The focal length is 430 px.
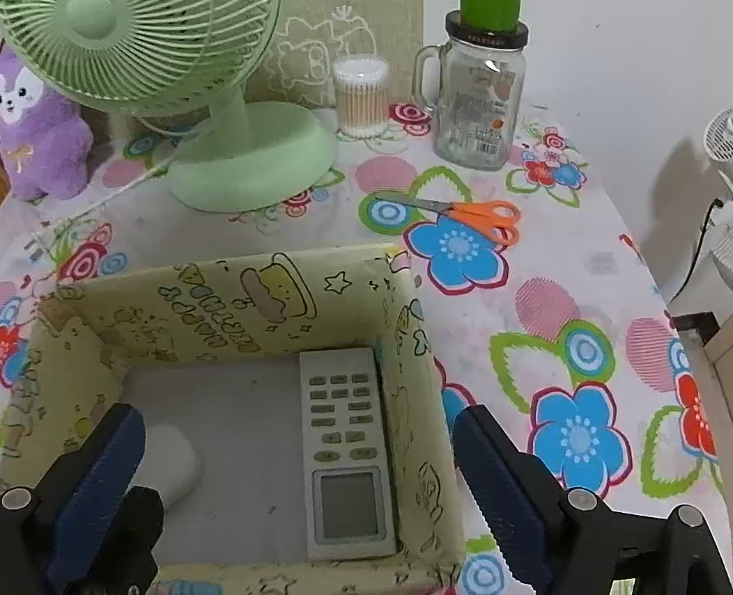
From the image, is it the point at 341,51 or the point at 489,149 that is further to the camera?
the point at 341,51

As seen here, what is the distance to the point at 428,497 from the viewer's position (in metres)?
0.149

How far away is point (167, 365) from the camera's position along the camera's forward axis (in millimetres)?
255

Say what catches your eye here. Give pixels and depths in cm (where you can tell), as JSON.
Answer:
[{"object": "remote control", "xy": [345, 456], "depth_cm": 21.4}, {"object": "green fan", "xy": [134, 19], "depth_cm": 18.0}, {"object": "yellow storage box", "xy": [230, 571]}, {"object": "glass jar", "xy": [478, 94]}, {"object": "table", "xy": [566, 319], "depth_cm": 29.5}, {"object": "orange scissors", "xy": [476, 215], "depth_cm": 35.7}]

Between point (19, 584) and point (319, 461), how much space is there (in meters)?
0.179

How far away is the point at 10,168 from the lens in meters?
0.348

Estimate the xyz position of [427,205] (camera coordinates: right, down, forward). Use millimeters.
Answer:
(54, -79, 364)

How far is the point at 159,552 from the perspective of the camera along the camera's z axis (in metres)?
0.193

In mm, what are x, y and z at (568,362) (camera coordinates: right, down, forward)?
(143, 45, 275)

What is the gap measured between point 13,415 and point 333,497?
0.165m

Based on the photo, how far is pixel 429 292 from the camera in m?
0.310

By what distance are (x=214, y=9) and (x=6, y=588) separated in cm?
26.0

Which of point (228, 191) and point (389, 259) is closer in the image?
point (389, 259)

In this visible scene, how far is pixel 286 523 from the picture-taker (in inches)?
8.22

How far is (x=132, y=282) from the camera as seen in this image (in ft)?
0.643

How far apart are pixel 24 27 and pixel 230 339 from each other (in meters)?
0.265

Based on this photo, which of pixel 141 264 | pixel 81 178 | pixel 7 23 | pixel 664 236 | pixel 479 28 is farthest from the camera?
pixel 664 236

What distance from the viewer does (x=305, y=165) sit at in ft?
1.246
